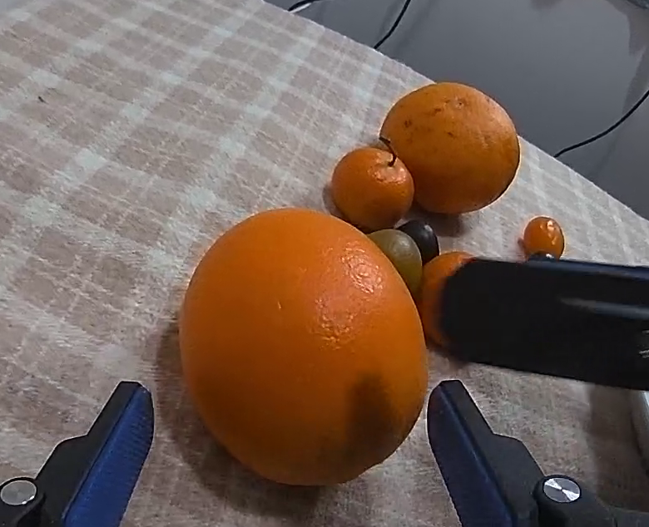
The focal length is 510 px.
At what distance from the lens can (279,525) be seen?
12.9 centimetres

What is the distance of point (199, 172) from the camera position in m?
0.206

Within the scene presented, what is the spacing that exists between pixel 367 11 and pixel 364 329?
0.471 metres

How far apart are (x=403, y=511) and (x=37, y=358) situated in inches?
4.73

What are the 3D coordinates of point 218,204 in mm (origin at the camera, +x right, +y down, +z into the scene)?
(-42, -23, 198)

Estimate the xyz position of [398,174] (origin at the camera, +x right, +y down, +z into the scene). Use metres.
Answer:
(0.033, -0.039, 0.222)

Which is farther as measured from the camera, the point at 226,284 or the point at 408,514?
the point at 408,514

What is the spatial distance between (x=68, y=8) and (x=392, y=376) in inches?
10.87

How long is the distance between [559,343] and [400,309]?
0.052m

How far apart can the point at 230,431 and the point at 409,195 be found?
14.5 cm

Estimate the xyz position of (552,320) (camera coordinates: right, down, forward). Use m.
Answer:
(0.036, 0.009, 0.074)

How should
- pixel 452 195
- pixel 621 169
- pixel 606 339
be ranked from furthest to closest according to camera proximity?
pixel 621 169 > pixel 452 195 > pixel 606 339

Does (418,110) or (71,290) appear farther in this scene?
(418,110)

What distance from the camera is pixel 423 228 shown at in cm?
21.8

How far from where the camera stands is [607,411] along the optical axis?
225mm

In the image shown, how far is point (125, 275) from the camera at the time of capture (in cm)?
15.9

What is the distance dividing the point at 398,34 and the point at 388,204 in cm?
36.1

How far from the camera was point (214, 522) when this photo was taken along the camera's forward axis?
122mm

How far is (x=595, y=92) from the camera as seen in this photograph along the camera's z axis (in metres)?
0.500

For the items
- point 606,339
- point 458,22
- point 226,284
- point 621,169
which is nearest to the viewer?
point 606,339

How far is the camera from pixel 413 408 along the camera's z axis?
12.3cm

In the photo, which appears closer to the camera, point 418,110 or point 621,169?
point 418,110

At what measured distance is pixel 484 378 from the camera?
0.658ft
